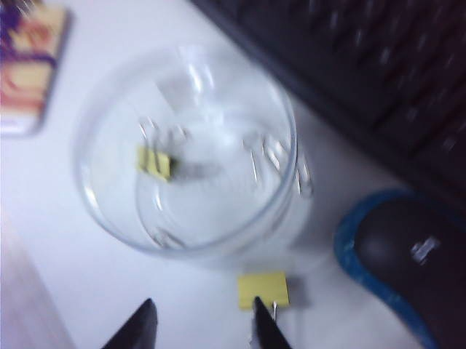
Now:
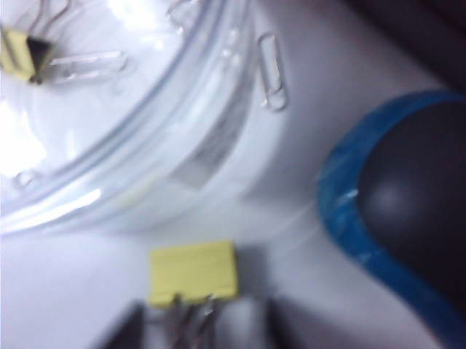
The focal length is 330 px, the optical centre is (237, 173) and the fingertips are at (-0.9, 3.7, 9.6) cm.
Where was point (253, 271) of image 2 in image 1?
[297, 292]
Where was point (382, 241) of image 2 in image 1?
[370, 270]
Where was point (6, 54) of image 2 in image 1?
[154, 165]
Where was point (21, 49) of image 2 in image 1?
[164, 164]
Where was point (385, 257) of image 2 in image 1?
[371, 278]
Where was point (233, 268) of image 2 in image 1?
[286, 288]
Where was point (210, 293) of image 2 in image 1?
[274, 302]
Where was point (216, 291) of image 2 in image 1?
[277, 301]
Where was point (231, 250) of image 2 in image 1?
[284, 278]
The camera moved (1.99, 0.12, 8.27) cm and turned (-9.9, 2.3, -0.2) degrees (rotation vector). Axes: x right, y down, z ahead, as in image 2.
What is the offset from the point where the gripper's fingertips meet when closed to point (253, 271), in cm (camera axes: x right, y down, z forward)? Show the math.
Same point in image 1: (297, 292)
Lens distortion: small
Without the rotation = (297, 292) rotated by (9.9, -2.3, 0.2) degrees = (281, 230)
Shift in y = 230 - 271 = -41 px
Pixels from centre = 230 - 173 = 57 px
Depth = (focal length * move down - pixels from centre * move ahead) / shift = (330 * 0.12 - 57 * 8.27) / (-41) = (39.6 - 471.39) / (-41) = -431.79 / (-41) = 10.5 cm
Right of the camera = (x - centre x) * depth / focal length = (253 - 237) * 10.5 / 330 = 0.5 cm
Down from the camera = (y - centre y) * depth / focal length = (271 - 173) * 10.5 / 330 = 3.1 cm
Offset = (right, down, depth) - fingertips = (0.5, 3.1, 10.5) - (-0.9, 3.7, 9.6) = (1.4, -0.6, 0.9) cm
Would closing now pinch that exact spot? maybe
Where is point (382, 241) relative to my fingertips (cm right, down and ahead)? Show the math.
Same point in image 1: (370, 270)
Lens distortion: small
Without the rotation = (370, 270) rotated by (9.9, -2.3, 0.2) degrees = (350, 210)
Shift in x = 350 - 382 = -32 px
Pixels from centre = 350 - 237 = 113 px
Depth = (focal length * move right - pixels from centre * move ahead) / shift = (330 * 1.99 - 113 * 8.27) / (-32) = (656.7 - 934.51) / (-32) = -277.81 / (-32) = 8.7 cm
Right of the camera = (x - centre x) * depth / focal length = (382 - 237) * 8.7 / 330 = 3.8 cm
Down from the camera = (y - centre y) * depth / focal length = (241 - 173) * 8.7 / 330 = 1.8 cm
Offset = (right, down, depth) - fingertips = (3.8, 1.8, 8.7) - (-0.9, 3.7, 9.6) = (4.7, -1.9, -0.9) cm
Would closing now pinch that exact spot? no
